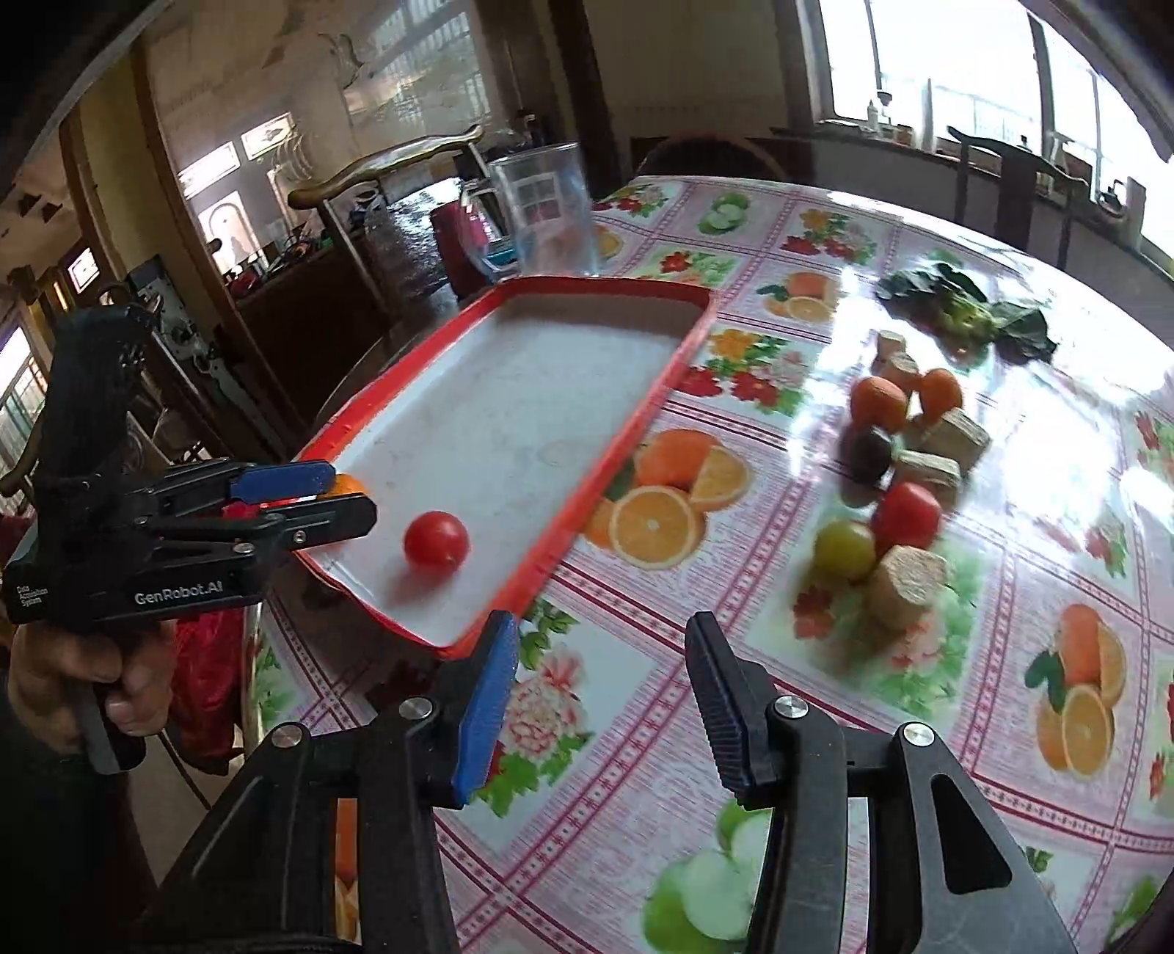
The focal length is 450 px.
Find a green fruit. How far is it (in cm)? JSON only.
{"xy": [845, 548], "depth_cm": 16.3}
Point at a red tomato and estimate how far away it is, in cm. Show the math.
Position in the image: (434, 538)
Edge pixels: (434, 569), (440, 511)
Apparent span = sqrt((440 - 434)**2 + (569 - 511)**2) = 58 px
Actual span ~ 2.7 cm
Depth = focal length * actual span / apparent span = 450 * 2.7 / 58 = 20.9 cm
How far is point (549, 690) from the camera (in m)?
0.168
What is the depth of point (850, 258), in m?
0.340
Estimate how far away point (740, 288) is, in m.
0.353
